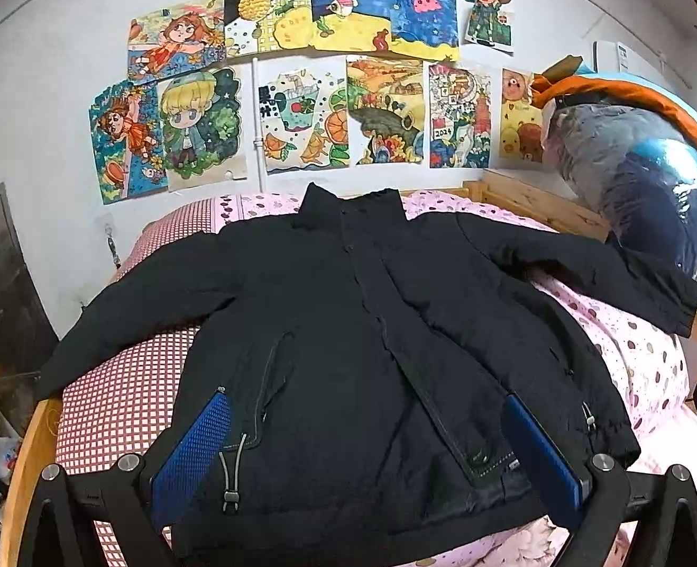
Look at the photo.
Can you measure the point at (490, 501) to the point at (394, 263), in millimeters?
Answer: 413
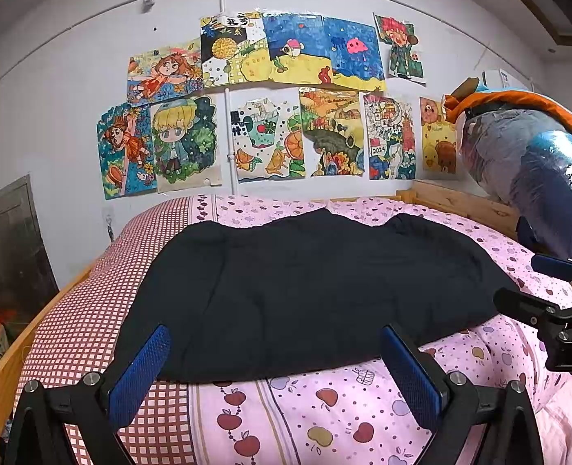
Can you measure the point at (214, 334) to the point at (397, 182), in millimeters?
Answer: 1052
